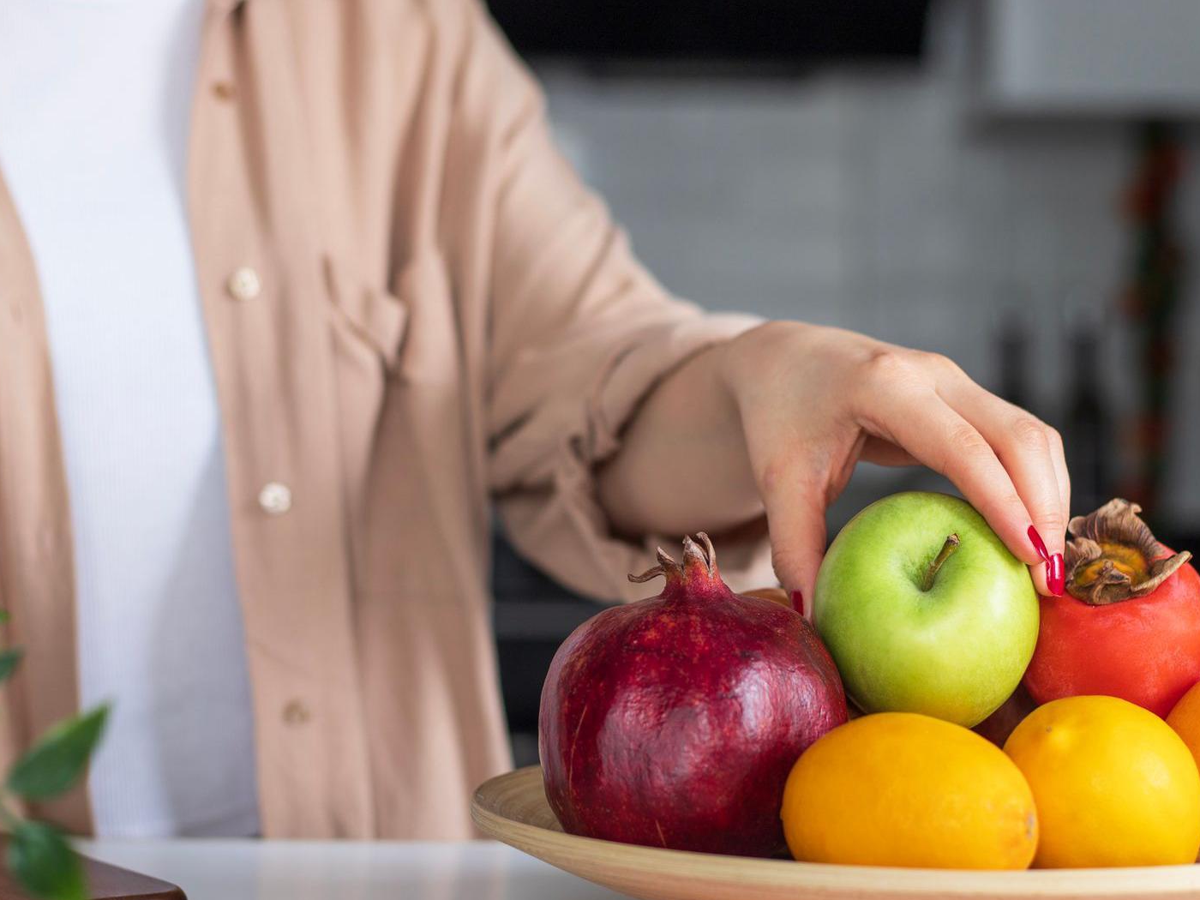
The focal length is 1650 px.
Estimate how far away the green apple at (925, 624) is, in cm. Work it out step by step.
Edges: (928, 491), (928, 716)
Physical size ≈ 8.7 cm
Apparent size = 716 - 491 = 225 px
Depth = focal length * physical size / apparent size = 1650 * 8.7 / 225 = 63.8 cm
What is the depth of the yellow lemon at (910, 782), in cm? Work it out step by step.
Edges: (782, 798), (1036, 809)
Physical size ≈ 8.4 cm
Apparent size = sqrt((1036 - 782)^2 + (809 - 798)^2) = 254 px
Depth = focal length * physical size / apparent size = 1650 * 8.4 / 254 = 54.6 cm
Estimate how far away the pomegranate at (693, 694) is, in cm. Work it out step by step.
Edges: (699, 531), (699, 851)
Physical size ≈ 11.3 cm
Apparent size = 851 - 531 = 320 px
Depth = focal length * physical size / apparent size = 1650 * 11.3 / 320 = 58.3 cm
